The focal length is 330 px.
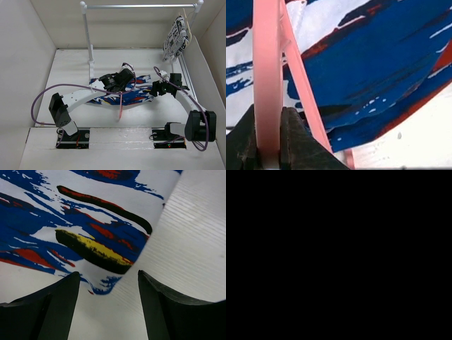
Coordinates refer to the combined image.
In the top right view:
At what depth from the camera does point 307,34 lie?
26.9cm

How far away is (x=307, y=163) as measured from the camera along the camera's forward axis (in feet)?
0.270

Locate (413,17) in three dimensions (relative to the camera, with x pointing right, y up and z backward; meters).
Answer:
(0.057, 0.053, -0.273)

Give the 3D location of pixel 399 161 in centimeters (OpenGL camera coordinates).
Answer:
(5.9, -7.6, -34.6)

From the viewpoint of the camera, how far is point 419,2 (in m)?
0.272

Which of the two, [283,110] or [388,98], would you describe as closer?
[283,110]

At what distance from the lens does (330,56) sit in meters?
0.270

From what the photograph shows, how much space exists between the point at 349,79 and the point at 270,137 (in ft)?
0.573

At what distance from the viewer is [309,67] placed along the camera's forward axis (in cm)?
26.9

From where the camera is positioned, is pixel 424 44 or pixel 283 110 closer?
pixel 283 110

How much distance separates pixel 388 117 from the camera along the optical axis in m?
0.297

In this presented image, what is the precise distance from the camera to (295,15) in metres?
0.268

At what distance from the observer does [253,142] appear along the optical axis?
98 mm

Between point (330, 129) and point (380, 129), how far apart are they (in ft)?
0.147

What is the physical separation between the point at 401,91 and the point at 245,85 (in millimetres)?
131

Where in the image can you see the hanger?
(267, 28)
